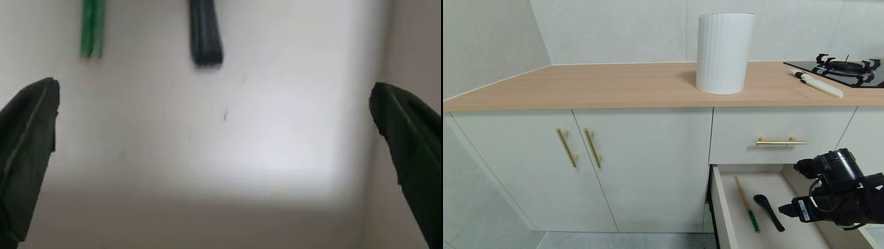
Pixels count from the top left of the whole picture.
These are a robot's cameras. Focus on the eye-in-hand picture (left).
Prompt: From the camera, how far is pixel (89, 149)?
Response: Around 10.8 in.

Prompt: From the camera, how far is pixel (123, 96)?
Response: Around 10.5 in.

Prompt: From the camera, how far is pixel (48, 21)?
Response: Around 10.1 in.

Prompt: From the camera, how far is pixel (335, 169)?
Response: Around 11.7 in.

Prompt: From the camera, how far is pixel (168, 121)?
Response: Around 10.8 in.

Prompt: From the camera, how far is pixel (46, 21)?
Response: Around 10.0 in.

